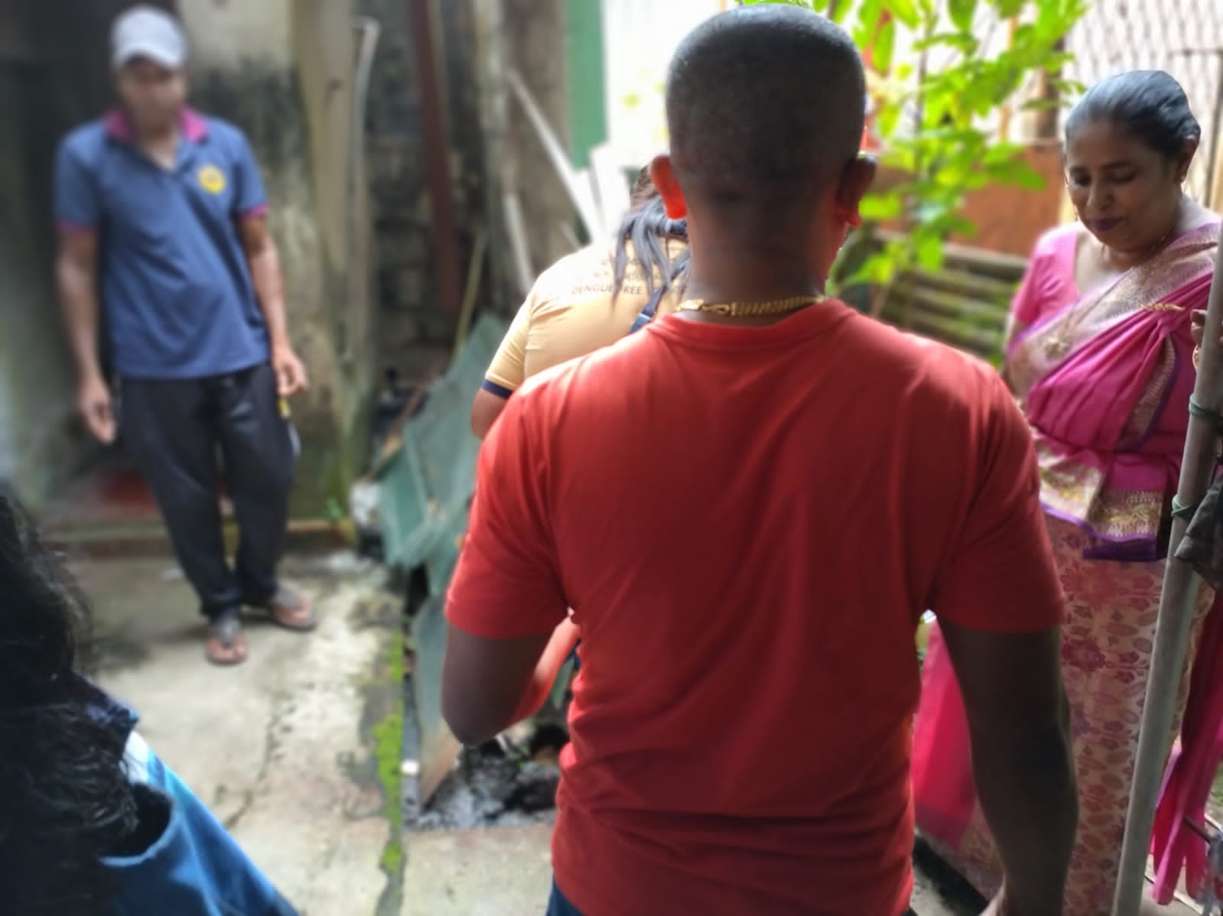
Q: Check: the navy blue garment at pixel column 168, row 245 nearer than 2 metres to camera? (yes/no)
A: No.
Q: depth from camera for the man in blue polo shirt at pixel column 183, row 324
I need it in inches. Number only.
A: 130.2
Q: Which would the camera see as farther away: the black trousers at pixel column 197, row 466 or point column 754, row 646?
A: black trousers at pixel column 197, row 466
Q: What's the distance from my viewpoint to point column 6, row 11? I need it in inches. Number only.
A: 159.0
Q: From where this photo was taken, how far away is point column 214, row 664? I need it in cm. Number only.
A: 353.6
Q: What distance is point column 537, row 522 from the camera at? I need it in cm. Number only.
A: 161.7
